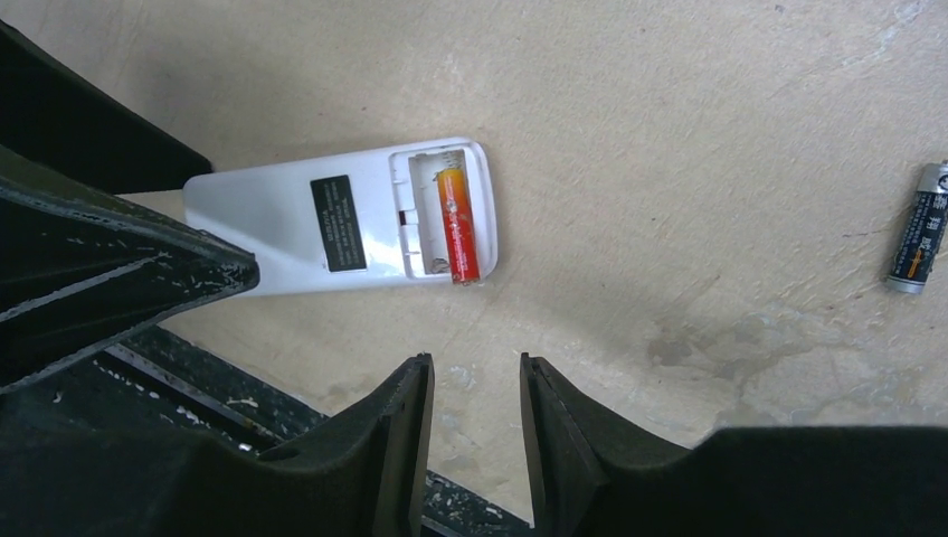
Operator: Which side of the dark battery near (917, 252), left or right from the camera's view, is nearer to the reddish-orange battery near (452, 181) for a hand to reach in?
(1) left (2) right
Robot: (1) left
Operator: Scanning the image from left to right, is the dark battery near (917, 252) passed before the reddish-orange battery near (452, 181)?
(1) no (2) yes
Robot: (1) no
